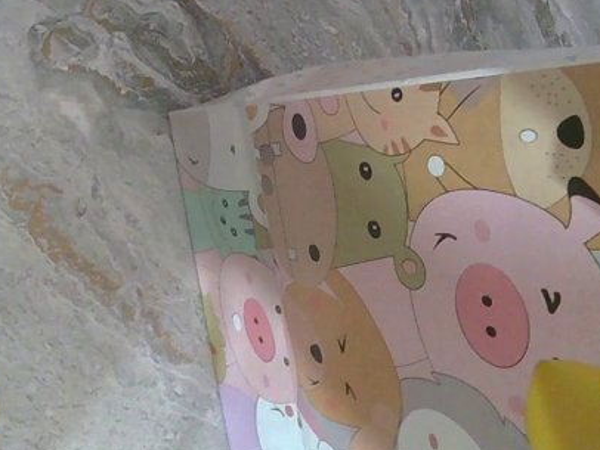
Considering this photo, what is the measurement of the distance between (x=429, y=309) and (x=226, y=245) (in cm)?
10.7

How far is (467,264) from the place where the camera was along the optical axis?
0.155 metres

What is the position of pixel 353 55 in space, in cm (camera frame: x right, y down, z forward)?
(3.1, -10.0, 33.6)

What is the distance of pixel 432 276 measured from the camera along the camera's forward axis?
165mm

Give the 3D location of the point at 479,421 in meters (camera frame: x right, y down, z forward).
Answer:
(0.048, 0.053, 0.166)

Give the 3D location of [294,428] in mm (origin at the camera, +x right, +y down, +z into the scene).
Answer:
(-3, 84, 247)

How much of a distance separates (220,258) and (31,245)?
80 mm

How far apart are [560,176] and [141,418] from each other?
20.9cm

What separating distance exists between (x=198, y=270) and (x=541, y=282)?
170 mm

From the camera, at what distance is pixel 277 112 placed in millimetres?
200

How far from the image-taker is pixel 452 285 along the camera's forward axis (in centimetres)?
16.1

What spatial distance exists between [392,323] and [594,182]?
7.7cm

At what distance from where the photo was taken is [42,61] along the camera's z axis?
0.712 ft

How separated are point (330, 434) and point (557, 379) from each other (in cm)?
14.9

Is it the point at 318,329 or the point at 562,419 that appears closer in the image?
the point at 562,419

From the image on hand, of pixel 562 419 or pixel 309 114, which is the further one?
pixel 309 114

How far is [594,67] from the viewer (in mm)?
117

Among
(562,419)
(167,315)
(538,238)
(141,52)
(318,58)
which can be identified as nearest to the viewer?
(562,419)

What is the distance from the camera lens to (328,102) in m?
0.178

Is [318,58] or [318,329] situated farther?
[318,58]

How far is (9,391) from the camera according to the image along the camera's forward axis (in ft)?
0.729

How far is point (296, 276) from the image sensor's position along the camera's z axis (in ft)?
0.704

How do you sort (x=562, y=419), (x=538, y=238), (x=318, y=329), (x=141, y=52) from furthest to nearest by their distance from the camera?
(x=141, y=52) > (x=318, y=329) > (x=538, y=238) > (x=562, y=419)
